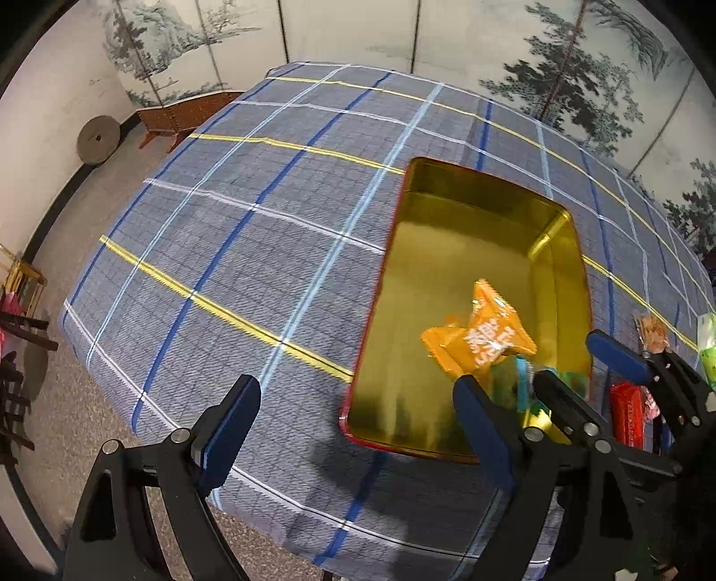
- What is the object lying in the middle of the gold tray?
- It is an orange wrapped packet with white lettering.
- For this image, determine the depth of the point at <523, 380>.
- 173 mm
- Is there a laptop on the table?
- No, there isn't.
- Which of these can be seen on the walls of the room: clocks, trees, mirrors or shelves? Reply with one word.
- Trees
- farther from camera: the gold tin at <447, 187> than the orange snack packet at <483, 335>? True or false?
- true
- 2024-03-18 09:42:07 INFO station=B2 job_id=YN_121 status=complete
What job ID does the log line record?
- The job ID in the log line is YN_121.
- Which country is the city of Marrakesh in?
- Marrakesh is in Morocco.
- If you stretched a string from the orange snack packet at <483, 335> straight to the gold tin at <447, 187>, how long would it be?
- 159 mm
